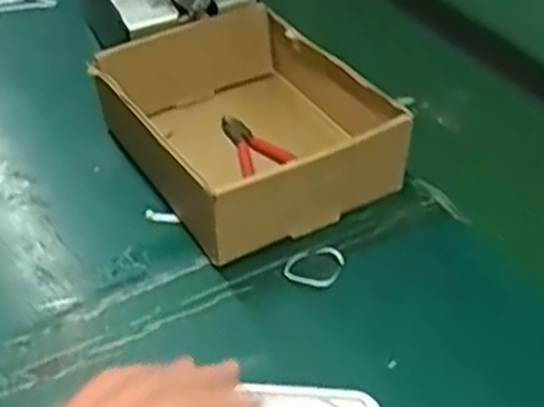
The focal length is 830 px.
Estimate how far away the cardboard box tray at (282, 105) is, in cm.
67.2
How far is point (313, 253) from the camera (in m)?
0.59
